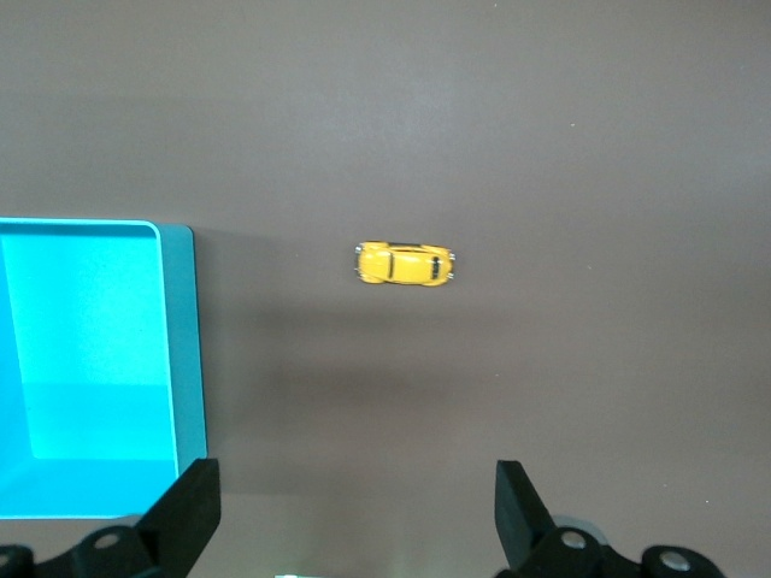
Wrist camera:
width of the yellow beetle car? 4.5 centimetres
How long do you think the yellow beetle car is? 11.2 centimetres
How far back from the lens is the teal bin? 58.1 centimetres
